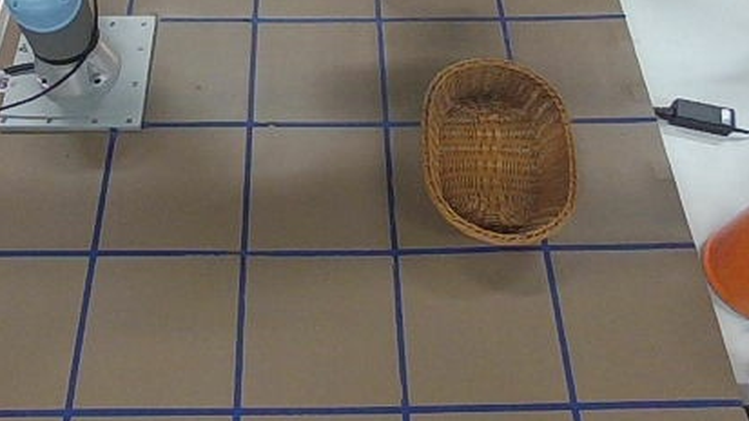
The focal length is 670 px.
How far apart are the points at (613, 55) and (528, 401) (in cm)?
66.6
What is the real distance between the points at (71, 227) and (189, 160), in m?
0.22
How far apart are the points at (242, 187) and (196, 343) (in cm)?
26.3
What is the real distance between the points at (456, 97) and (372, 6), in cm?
27.0
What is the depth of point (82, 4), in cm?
106.7
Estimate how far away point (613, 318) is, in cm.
100.5
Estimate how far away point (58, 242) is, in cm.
107.2
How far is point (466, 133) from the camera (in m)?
1.15
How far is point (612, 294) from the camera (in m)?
1.02
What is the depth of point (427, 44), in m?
1.26
